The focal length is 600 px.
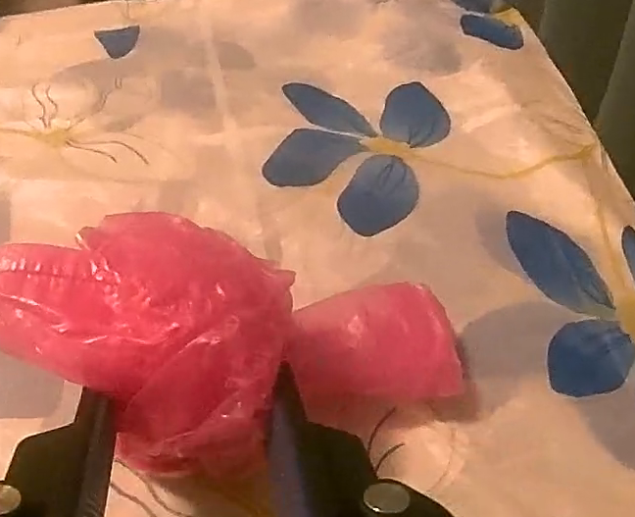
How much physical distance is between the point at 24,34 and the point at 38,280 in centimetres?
27.1

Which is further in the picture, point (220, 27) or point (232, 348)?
point (220, 27)

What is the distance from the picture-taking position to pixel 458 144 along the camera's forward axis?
259mm

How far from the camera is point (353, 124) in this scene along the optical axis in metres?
0.27

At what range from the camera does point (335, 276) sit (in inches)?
7.83

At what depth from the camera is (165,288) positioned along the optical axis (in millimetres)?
111

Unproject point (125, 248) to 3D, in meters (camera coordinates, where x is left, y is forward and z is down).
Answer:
(0.039, 0.120, -0.002)

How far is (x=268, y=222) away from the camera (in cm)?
21.4

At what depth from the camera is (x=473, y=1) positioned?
326 mm

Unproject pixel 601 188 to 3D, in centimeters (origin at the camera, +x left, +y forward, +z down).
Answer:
(-12.5, 24.3, -2.8)

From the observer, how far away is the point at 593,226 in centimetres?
22.6

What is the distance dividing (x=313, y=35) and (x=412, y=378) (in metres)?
0.21

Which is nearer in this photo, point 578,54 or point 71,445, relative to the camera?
point 71,445

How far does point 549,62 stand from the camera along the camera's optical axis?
30.9 centimetres

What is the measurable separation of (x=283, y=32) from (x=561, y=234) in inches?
7.28

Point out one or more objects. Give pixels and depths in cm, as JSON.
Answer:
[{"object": "flowered cloth", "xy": [388, 70], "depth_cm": 29.5}, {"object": "crumpled pink plastic bag", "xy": [163, 335], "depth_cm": 10.4}]

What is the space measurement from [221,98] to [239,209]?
79 mm

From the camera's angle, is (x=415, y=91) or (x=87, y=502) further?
(x=415, y=91)
